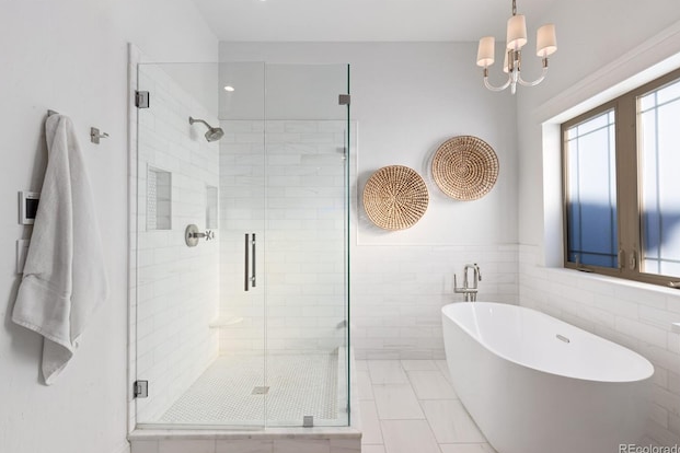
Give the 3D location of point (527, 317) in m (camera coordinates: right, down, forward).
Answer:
(1.49, 0.73, 2.89)

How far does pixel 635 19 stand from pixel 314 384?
2935 mm

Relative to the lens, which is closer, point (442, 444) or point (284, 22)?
point (442, 444)

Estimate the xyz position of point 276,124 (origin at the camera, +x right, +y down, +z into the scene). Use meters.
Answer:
(-0.39, -0.63, 2.22)

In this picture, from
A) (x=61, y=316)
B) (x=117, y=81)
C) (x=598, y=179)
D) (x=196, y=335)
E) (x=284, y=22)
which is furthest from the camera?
(x=284, y=22)

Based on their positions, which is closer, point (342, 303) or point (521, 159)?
point (342, 303)

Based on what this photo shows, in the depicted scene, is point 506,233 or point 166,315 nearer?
point 166,315

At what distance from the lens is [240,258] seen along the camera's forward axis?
7.19ft

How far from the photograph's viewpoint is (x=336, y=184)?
234cm

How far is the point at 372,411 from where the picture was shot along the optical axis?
2.54 m

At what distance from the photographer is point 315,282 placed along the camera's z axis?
2288mm

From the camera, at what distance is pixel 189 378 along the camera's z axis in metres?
2.25

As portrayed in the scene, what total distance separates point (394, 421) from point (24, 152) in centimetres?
244

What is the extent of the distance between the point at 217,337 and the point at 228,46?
9.23ft

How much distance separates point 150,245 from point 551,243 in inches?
123

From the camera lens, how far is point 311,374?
89.2 inches

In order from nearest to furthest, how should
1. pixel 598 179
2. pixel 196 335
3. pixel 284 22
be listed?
pixel 196 335 < pixel 598 179 < pixel 284 22

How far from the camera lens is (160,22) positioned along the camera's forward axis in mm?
2349

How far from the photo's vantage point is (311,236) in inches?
89.7

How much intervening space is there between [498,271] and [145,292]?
3050mm

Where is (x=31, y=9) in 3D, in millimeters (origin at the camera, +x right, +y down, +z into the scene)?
(-1154, -813, 1348)

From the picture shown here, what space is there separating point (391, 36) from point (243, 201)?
2.35 m

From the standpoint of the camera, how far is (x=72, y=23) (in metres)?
1.56
